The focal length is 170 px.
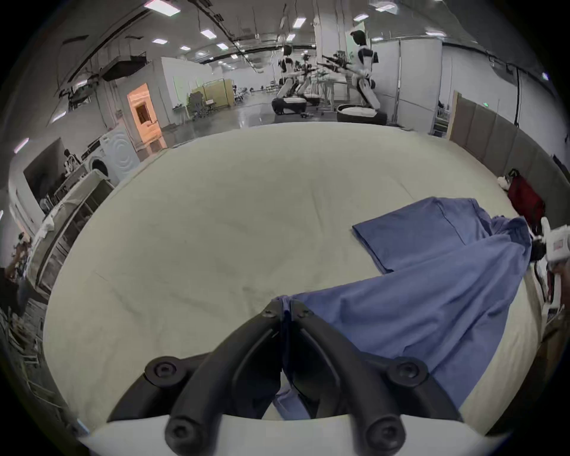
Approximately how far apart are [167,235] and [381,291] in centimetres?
33.7

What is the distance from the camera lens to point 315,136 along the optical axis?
546 millimetres

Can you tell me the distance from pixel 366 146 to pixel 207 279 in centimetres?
55.7

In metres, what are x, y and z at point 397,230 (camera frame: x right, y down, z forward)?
(0.170, 0.003, 0.221)

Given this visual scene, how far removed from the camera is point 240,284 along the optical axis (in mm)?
191

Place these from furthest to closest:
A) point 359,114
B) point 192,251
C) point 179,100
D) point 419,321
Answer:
point 179,100, point 359,114, point 192,251, point 419,321

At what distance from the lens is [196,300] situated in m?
0.177

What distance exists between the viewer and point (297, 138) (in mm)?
538

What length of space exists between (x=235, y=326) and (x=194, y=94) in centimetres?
698.3

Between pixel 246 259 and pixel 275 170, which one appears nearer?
pixel 246 259

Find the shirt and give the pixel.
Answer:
[432, 277]

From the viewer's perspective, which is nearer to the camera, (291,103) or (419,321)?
(419,321)

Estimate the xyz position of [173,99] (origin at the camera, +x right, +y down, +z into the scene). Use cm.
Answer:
(-402.8, -463.2, 397.3)

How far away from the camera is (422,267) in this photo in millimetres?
154

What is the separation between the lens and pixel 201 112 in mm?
4715

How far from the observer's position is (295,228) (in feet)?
0.804

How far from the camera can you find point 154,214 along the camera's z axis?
313mm

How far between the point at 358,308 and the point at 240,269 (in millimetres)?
143
